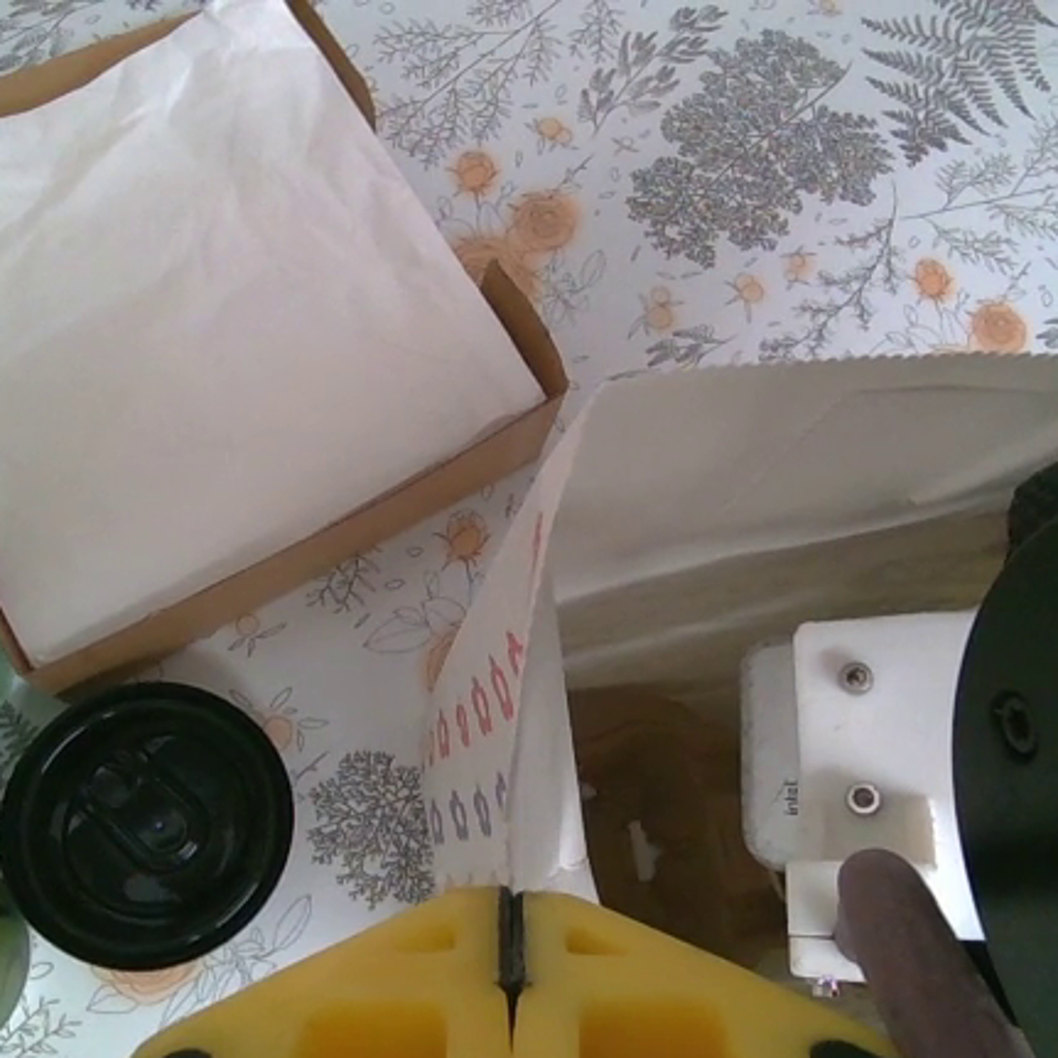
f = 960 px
**Question:** How wide is the black lid at (148, 803) from the gripper's point of view?
**Answer:** 88 mm.

**Question:** So how far is the white napkin at (165, 317) from the black lid at (148, 803)?
**Answer:** 172 mm.

